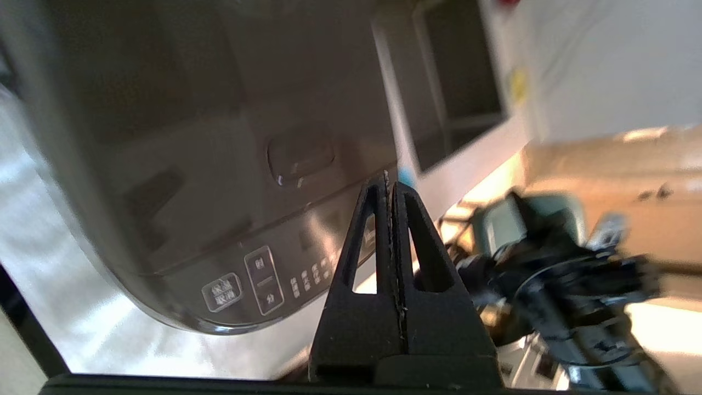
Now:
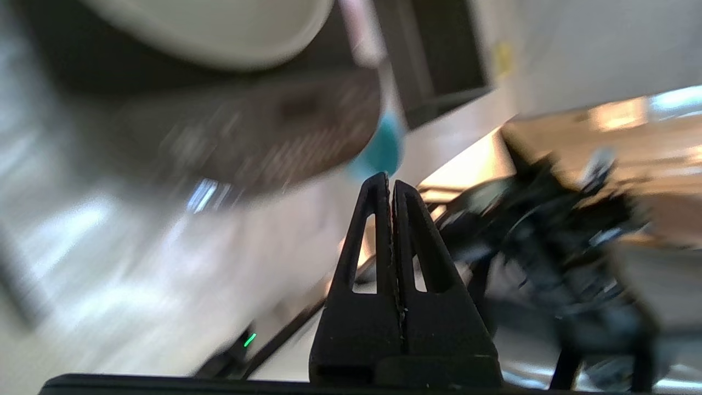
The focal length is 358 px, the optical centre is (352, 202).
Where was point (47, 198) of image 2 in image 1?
[84, 292]
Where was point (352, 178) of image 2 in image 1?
hidden
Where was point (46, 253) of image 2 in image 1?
[84, 345]
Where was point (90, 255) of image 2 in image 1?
[123, 342]
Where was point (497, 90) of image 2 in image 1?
[514, 117]
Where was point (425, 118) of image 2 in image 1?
[439, 154]
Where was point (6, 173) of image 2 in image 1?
[49, 274]
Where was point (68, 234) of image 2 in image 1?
[103, 324]
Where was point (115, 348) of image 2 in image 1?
out of view
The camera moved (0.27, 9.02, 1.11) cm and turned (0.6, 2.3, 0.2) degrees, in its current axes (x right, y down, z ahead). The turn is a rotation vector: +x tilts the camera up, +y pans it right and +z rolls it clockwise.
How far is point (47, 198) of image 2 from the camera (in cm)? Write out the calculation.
Same point in image 1: (84, 292)
Lens distortion: small
Without the rotation = (84, 292) rotated by (-0.6, -2.3, -0.2) degrees = (60, 300)
Disparity in y = 300 - 198 = 102 px
Pixels from centre = 300 - 202 = 98 px
Depth = (focal length * move down - pixels from centre * move ahead) / disparity = (358 * 9.02 - 98 * 1.11) / 102 = (3229.16 - 108.78) / 102 = 3120.38 / 102 = 30.6 cm
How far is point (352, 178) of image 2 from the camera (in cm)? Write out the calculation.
Same point in image 1: hidden, so can't triangulate
Depth: about 60.5 cm
